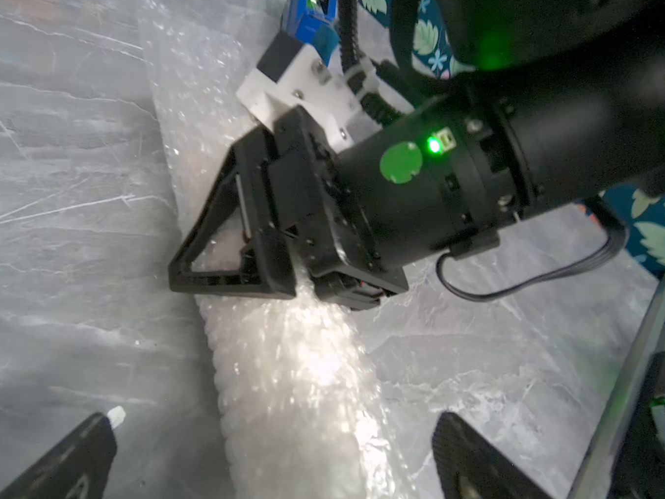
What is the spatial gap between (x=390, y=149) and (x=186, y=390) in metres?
0.16

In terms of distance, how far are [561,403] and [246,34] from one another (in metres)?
0.51

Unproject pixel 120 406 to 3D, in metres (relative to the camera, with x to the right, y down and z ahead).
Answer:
(-0.109, 0.076, 0.156)

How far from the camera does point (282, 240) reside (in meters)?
0.13

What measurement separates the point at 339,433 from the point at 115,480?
11.0cm

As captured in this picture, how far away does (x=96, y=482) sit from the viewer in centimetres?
7.7

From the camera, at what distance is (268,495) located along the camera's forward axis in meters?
0.12

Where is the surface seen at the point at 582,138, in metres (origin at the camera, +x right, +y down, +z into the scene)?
(0.076, -0.033, 0.115)

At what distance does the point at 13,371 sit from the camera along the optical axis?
0.14 m

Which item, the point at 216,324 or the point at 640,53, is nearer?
the point at 640,53

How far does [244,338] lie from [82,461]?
0.234 ft

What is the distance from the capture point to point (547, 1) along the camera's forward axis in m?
0.09

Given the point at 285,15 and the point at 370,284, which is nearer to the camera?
the point at 370,284

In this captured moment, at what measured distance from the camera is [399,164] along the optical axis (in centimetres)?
12.9

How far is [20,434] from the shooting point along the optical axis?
132 millimetres

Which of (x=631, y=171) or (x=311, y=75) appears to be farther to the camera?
(x=311, y=75)

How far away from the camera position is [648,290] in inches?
19.93

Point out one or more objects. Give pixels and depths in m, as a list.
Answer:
- bubble wrap (283, 354): 0.135 m
